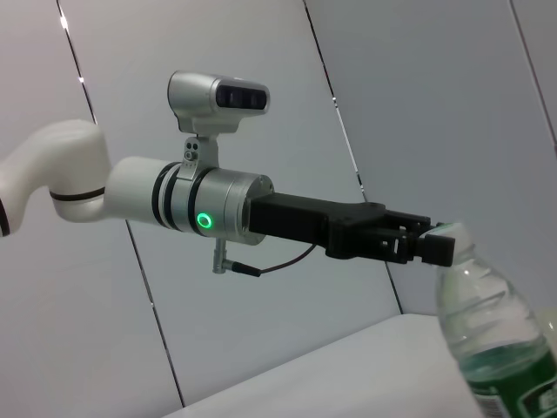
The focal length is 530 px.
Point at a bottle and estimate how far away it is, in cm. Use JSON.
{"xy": [498, 344], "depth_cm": 31.1}
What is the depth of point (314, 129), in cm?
91.2
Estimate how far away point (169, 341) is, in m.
0.80
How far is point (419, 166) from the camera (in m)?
0.78
